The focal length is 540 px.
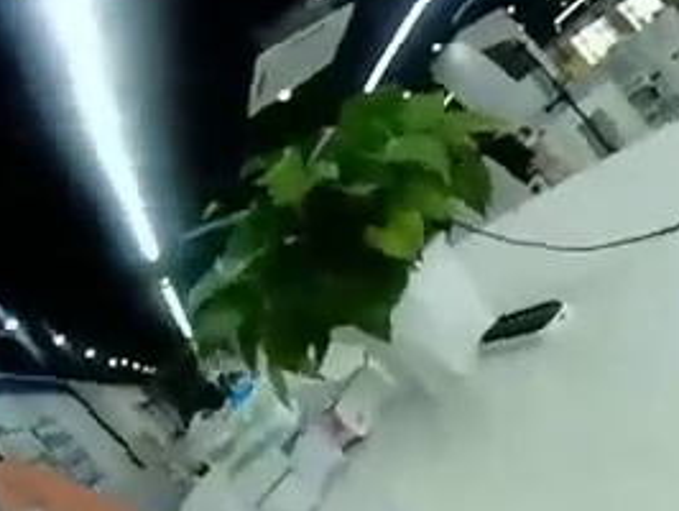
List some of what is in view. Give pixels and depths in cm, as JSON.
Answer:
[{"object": "leafy potted plant", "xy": [348, 241], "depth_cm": 49.7}]

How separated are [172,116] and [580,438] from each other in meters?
4.027

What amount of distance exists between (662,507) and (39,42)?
3.046 metres

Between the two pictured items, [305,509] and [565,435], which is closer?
[565,435]

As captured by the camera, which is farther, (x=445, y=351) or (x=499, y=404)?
(x=445, y=351)

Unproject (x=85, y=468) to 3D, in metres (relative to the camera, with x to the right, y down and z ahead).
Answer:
(-2.255, 1.662, 3.994)

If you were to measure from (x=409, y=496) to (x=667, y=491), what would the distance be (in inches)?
10.33

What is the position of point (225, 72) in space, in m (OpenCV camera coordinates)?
(-0.895, -1.384, 3.874)

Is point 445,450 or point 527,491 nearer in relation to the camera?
point 527,491

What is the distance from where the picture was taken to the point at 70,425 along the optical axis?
4.421 m

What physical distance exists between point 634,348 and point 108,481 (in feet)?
15.576

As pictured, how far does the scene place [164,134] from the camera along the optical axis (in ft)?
13.099

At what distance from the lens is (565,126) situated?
161.27 inches

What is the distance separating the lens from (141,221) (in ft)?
15.362

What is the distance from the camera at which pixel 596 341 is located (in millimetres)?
411

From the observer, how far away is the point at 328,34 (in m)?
4.044

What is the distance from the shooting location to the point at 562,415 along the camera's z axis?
0.352 meters

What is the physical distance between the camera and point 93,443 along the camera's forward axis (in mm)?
4497
